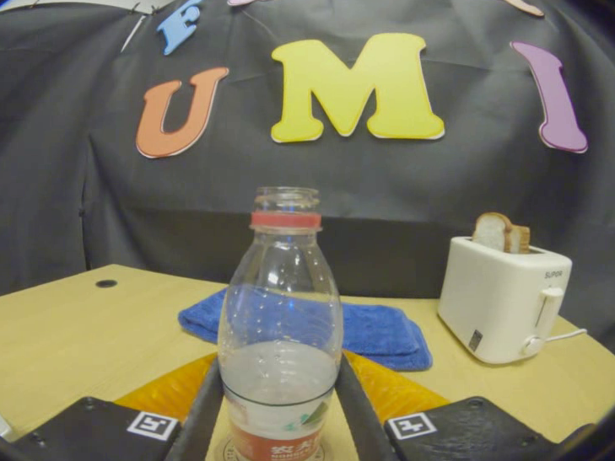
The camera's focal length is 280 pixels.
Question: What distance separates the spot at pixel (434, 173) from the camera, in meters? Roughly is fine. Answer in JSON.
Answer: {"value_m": 0.50}

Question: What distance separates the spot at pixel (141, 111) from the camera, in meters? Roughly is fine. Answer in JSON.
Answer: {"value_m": 0.67}

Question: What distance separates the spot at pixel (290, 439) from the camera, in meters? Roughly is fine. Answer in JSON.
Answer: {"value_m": 0.10}

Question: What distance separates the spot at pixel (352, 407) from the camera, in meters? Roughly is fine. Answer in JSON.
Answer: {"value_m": 0.09}

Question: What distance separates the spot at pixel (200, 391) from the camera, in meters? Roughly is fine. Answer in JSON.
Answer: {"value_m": 0.09}

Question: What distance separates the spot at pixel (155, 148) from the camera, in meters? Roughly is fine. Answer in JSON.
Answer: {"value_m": 0.66}

